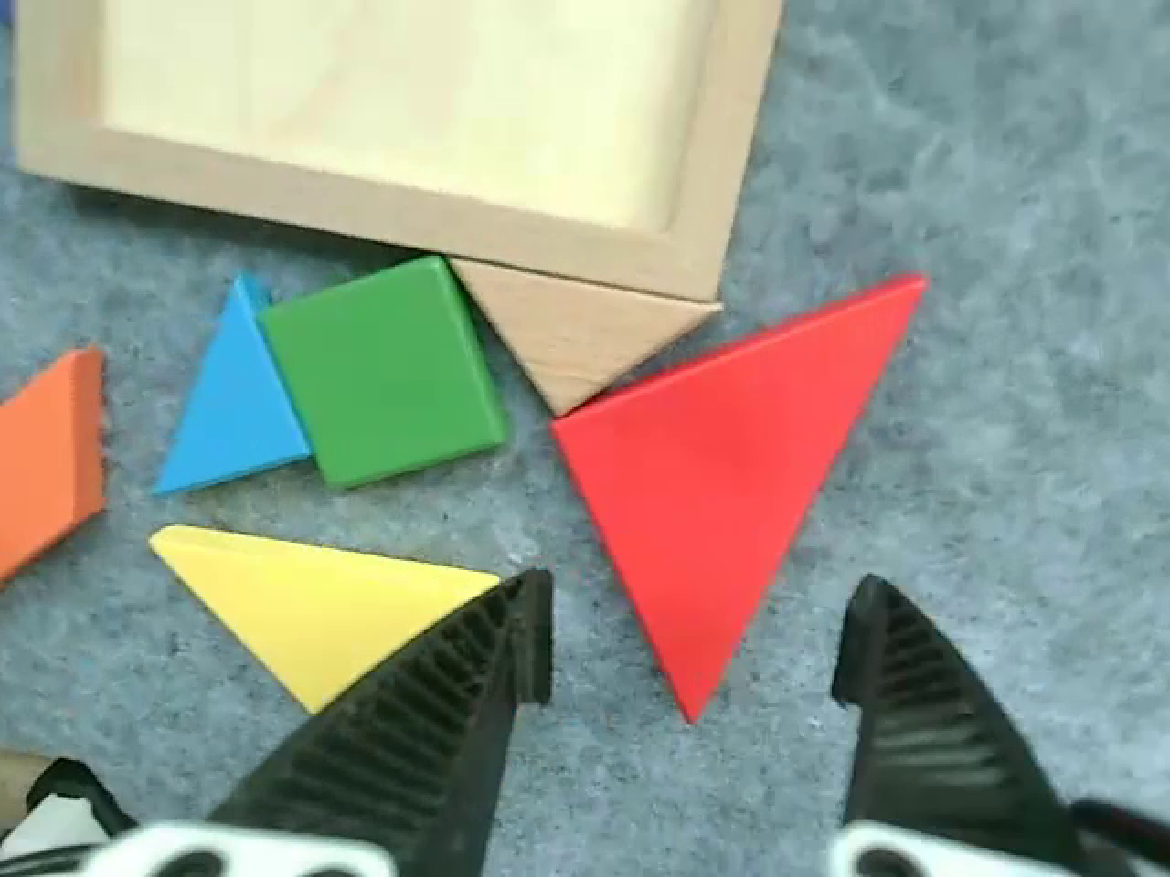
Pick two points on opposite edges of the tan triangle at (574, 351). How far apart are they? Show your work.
Actual size: about 2.3 cm
Opposite edges: (564, 411), (586, 283)
Size in pixels = sqrt((586 - 564)^2 + (411 - 283)^2) = 130 px
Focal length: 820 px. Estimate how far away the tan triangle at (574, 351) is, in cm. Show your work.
Depth = focal length * actual size / size in pixels = 820 * 2.3 / 130 = 14.5 cm
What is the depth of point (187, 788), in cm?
18.6
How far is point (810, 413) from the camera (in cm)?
14.1
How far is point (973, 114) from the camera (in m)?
0.131
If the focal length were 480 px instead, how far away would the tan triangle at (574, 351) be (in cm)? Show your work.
Depth = focal length * actual size / size in pixels = 480 * 2.3 / 130 = 8.5 cm
